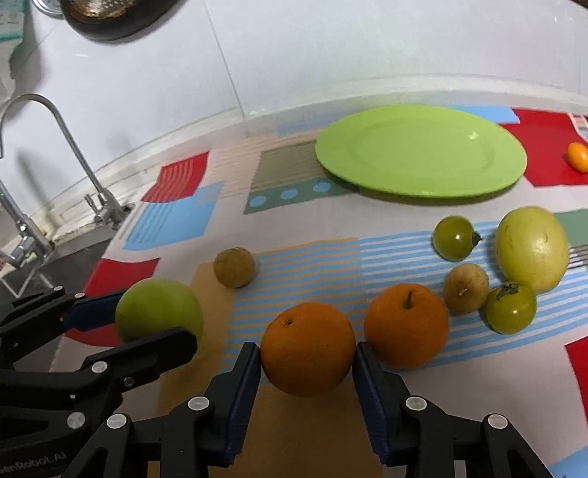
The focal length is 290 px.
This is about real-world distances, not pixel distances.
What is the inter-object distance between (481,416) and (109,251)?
0.352 m

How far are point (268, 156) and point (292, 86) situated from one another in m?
0.109

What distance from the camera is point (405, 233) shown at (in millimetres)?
189

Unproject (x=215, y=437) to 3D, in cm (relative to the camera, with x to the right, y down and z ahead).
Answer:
(-2.2, 5.3, 6.2)

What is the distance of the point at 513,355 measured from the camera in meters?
0.105

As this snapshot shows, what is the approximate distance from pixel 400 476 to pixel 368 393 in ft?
0.175

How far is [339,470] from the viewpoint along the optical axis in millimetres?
92

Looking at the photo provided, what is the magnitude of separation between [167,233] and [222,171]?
11.7 centimetres

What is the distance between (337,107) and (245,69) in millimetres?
133

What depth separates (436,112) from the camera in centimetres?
30.7

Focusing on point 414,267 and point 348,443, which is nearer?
point 348,443

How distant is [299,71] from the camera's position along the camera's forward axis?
0.334 meters

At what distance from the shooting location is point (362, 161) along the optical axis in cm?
26.5

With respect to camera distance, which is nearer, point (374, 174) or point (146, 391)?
point (146, 391)

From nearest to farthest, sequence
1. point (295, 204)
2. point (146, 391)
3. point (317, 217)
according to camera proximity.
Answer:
point (146, 391) < point (317, 217) < point (295, 204)

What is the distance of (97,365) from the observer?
0.265 feet

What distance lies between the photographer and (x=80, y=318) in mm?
123

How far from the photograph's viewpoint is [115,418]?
0.058 meters

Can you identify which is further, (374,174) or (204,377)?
(374,174)

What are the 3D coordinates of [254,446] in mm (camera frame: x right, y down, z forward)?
(-20, 98, 109)

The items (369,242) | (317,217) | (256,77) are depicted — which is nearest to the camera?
(369,242)

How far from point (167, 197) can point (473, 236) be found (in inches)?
13.22

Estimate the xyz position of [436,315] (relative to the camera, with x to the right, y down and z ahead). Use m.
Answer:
(0.060, 0.031, 0.105)
